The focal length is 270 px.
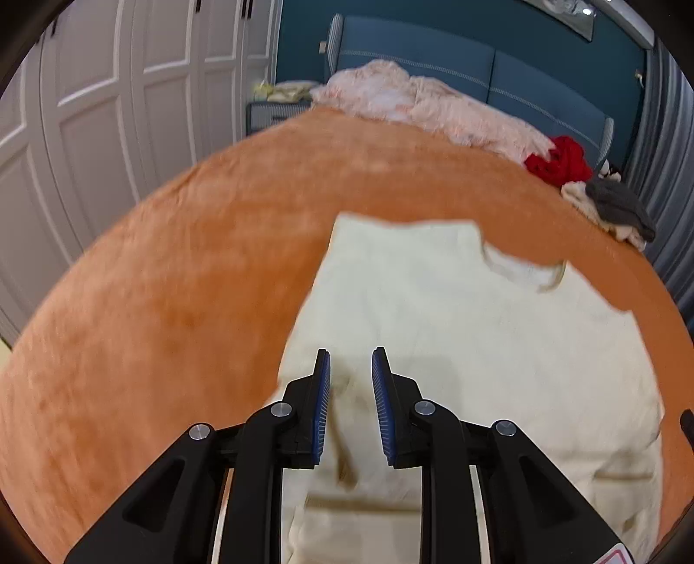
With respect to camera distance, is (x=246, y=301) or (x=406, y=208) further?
(x=406, y=208)

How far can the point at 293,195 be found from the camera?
1.332ft

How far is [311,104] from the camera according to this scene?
1.223 metres

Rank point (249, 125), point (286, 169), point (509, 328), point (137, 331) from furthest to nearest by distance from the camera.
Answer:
point (249, 125) > point (286, 169) > point (509, 328) > point (137, 331)

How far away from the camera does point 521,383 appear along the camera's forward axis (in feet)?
0.646

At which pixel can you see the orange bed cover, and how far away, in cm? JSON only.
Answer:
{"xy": [174, 282], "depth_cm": 24.8}

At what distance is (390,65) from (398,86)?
25.2 centimetres

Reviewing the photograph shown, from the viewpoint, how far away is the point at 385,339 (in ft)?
0.657

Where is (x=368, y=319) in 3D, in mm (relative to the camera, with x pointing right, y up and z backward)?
(16, -23, -212)

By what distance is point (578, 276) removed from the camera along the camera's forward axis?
317 millimetres

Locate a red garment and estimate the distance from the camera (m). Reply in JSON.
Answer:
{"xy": [559, 161], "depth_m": 0.858}

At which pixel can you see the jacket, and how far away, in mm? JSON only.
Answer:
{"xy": [455, 347], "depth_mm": 208}

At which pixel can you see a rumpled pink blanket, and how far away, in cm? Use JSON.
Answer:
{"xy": [424, 109], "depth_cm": 92.8}

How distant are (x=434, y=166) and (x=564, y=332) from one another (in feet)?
1.742

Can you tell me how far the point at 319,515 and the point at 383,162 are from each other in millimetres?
633

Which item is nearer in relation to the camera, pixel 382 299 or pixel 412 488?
pixel 412 488

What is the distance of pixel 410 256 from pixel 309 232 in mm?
138

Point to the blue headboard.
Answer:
[476,65]

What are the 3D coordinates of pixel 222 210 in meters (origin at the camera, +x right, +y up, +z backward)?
(-0.185, 0.119, -0.351)

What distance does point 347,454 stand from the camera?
145mm

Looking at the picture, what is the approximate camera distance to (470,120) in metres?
0.922

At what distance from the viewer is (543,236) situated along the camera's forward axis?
456 mm
